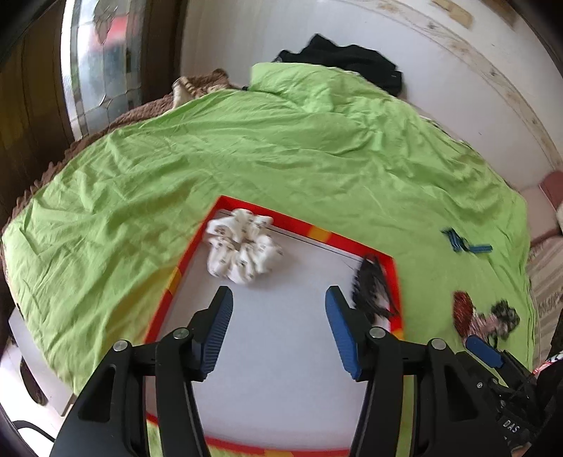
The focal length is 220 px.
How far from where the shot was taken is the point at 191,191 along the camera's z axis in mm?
286

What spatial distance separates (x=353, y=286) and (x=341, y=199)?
170mm

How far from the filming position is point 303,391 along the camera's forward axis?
0.176 metres

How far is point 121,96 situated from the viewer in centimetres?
57.4

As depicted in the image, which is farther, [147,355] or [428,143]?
[428,143]

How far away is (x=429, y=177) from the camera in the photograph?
0.467 m

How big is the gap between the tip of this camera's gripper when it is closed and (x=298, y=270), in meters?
0.133

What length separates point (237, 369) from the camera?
0.176m

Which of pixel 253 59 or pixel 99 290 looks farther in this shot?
pixel 253 59

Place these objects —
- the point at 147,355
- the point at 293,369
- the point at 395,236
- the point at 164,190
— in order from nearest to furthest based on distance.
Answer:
1. the point at 147,355
2. the point at 293,369
3. the point at 164,190
4. the point at 395,236

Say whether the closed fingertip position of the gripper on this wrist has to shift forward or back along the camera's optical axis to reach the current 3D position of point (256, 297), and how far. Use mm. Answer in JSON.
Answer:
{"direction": "forward", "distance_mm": 96}

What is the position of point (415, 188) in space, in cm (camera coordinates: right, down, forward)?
(34.6, -12.1, 46.9)

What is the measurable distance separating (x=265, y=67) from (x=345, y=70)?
0.784 ft

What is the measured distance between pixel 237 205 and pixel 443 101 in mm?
864

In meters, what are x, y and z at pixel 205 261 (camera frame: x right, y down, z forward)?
(-0.084, 0.029, 0.231)

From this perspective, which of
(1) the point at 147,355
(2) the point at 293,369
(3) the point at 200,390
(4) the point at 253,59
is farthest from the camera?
(4) the point at 253,59

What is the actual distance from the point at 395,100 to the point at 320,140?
29.8cm

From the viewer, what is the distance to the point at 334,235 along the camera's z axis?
28.4cm

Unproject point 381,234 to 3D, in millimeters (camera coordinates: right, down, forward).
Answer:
(178, -1, 353)

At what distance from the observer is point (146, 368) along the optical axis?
58 mm

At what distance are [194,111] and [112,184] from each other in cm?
27.7

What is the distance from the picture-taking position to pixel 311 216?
332 mm

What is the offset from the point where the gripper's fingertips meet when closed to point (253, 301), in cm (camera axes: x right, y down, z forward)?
(-2.8, 3.6, 9.2)

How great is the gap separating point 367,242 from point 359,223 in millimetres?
38

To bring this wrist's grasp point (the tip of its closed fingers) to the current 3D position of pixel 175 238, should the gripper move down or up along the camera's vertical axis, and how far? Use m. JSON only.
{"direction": "up", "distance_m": 0.031}

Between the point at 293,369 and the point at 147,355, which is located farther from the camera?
the point at 293,369

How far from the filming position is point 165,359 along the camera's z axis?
5.7 centimetres
